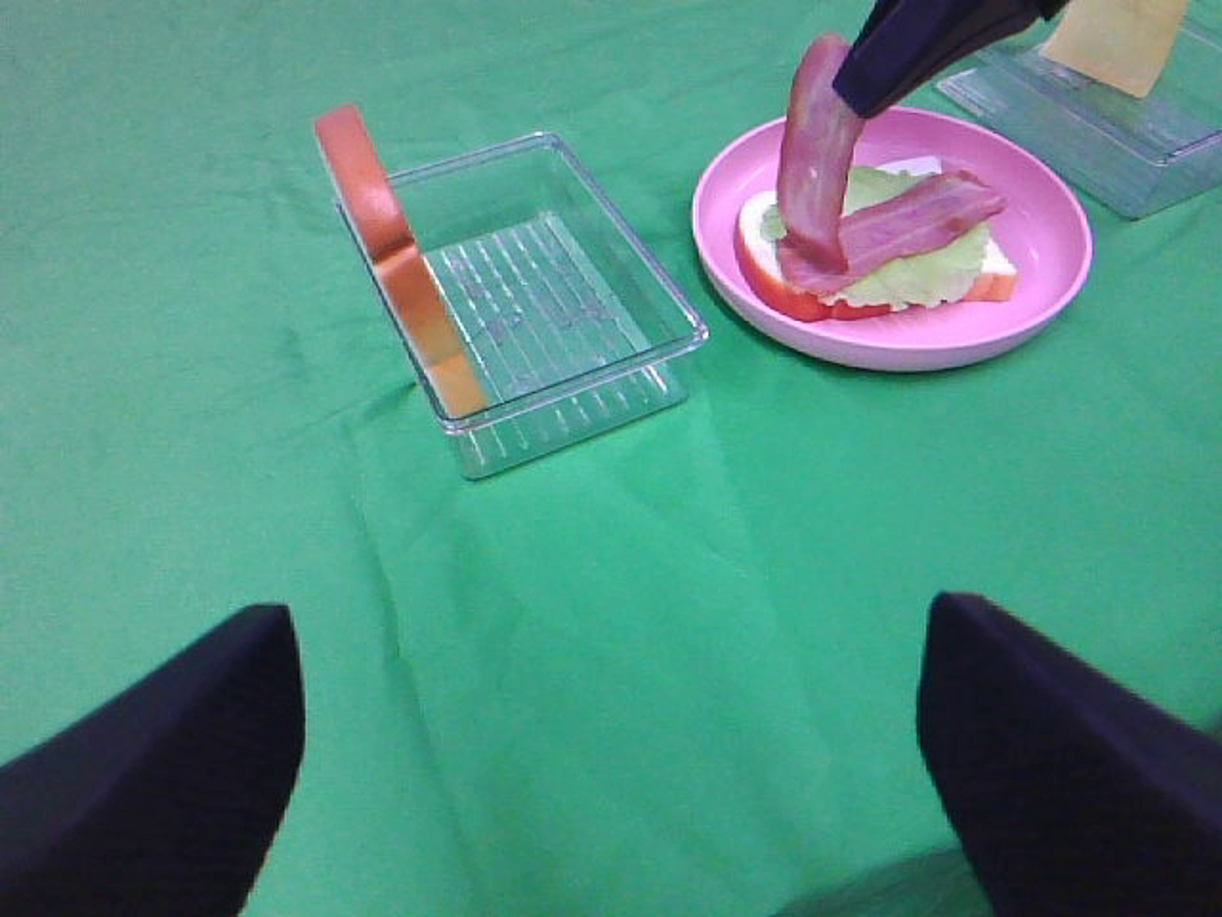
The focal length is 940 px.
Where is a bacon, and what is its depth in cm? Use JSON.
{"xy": [944, 205], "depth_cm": 50.5}
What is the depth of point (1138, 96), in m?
0.636
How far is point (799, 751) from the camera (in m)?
0.359
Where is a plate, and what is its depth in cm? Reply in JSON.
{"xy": [1041, 230], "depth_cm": 52.7}
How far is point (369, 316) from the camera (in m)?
0.522
